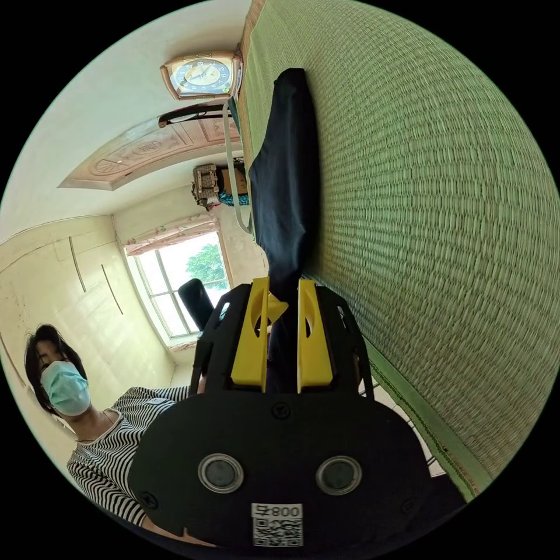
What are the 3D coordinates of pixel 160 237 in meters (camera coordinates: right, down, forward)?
(-2.284, -0.879, 2.476)

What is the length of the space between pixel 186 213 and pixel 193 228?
12.33 inches

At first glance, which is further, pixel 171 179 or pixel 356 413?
pixel 171 179

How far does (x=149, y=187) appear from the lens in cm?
173.4

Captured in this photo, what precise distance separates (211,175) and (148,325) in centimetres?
349.6

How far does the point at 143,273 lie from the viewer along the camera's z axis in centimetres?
280.9

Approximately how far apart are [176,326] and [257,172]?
433.1 cm

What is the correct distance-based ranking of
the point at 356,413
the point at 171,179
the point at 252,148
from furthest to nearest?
the point at 171,179 > the point at 252,148 > the point at 356,413

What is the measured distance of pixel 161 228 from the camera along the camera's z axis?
8.066 feet

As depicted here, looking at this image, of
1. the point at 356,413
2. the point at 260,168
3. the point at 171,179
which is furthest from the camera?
the point at 171,179

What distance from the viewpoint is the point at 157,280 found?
2974 mm

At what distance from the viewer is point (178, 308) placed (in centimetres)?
332.6

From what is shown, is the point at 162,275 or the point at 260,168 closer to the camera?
the point at 260,168

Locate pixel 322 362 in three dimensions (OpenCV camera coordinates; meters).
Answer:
(0.017, 0.034, 0.066)

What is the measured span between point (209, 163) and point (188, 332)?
3639mm

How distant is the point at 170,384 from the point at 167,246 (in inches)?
128.94

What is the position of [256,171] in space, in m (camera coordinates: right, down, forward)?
(-0.061, -0.265, 0.332)

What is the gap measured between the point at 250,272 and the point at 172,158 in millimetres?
2439

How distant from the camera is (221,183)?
1888mm

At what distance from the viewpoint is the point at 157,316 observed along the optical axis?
3.248 m

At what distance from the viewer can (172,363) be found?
3511 millimetres

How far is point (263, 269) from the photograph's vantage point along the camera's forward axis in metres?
3.329

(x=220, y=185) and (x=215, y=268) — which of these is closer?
(x=220, y=185)
